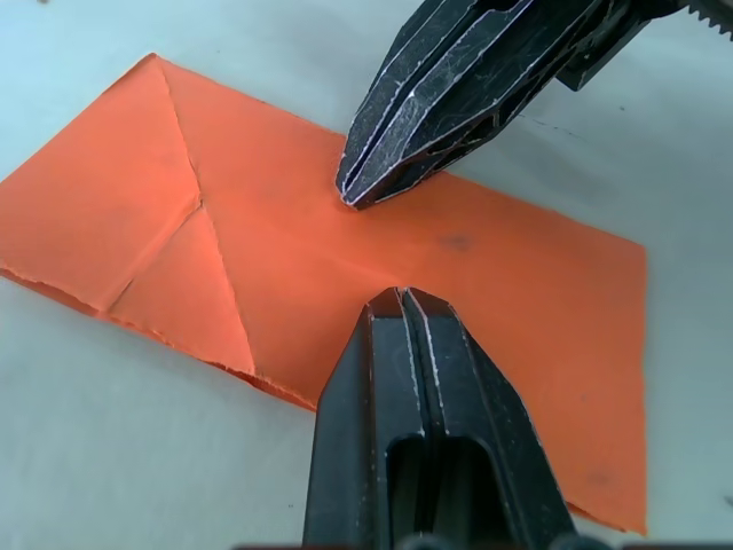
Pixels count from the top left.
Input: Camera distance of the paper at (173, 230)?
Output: 100 mm
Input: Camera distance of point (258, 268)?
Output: 100 mm
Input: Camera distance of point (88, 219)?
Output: 97 mm
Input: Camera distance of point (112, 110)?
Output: 111 mm
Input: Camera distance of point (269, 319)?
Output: 95 mm
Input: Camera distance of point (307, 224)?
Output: 103 mm
